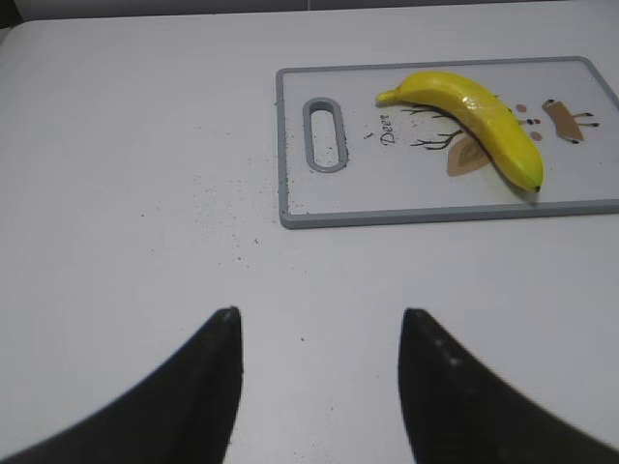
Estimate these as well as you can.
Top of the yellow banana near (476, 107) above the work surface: 37 millimeters
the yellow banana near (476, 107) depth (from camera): 450 millimeters
